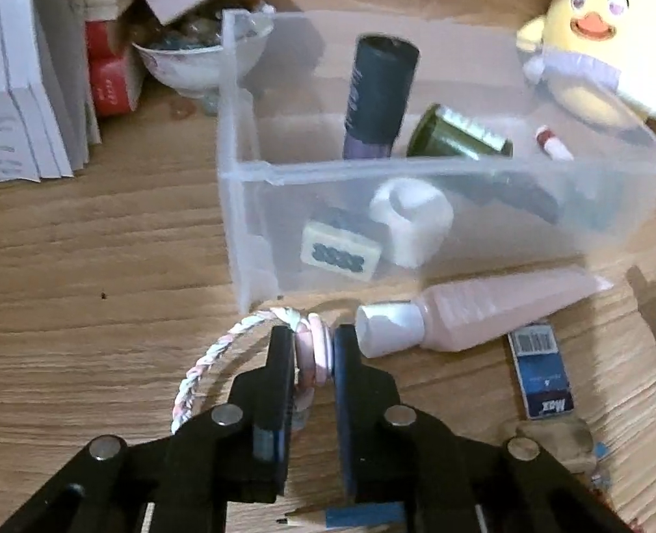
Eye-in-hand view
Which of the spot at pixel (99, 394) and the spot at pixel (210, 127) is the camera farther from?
The spot at pixel (210, 127) is deeper.
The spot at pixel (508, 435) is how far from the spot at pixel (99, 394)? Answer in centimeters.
Close to 16.9 centimeters.
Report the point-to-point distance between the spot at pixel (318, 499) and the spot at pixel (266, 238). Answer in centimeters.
9.6 centimeters
